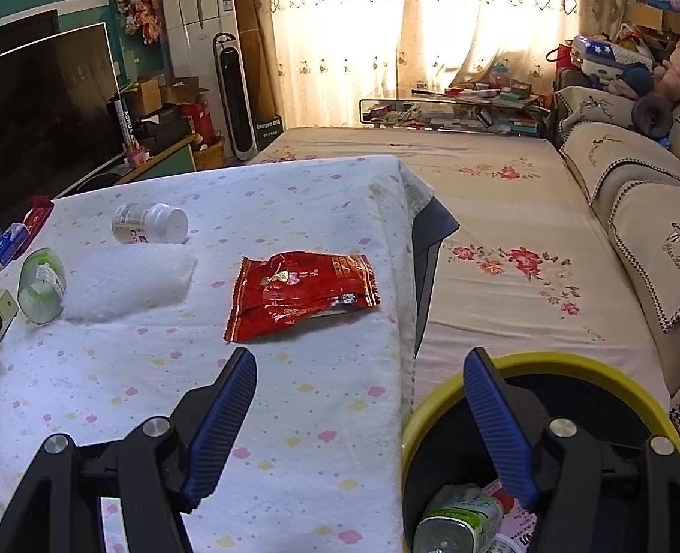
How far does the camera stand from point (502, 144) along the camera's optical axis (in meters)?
1.899

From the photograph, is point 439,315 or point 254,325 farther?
point 439,315

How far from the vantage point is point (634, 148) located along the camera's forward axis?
1085mm

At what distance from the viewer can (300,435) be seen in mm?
190

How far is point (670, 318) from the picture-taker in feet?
1.992

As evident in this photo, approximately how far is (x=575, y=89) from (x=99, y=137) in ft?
8.677

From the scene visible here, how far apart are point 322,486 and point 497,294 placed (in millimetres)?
930

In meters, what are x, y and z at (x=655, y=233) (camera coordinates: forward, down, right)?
(0.749, -0.111, 0.882)

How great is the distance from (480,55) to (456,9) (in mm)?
375

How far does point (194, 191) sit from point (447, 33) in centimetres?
248.1

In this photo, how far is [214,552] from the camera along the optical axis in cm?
13.7

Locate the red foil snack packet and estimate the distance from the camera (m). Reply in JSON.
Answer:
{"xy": [302, 292], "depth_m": 0.259}

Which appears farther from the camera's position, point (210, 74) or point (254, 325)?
point (210, 74)

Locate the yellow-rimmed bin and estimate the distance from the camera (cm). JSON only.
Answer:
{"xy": [422, 427], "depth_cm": 23.2}

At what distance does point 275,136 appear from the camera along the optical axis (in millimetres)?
2617

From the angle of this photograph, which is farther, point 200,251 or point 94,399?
point 200,251

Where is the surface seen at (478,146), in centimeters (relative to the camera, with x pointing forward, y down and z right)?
(189.1, -73.7, 78.2)

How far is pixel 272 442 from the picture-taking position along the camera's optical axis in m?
0.187

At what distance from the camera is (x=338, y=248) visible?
316mm
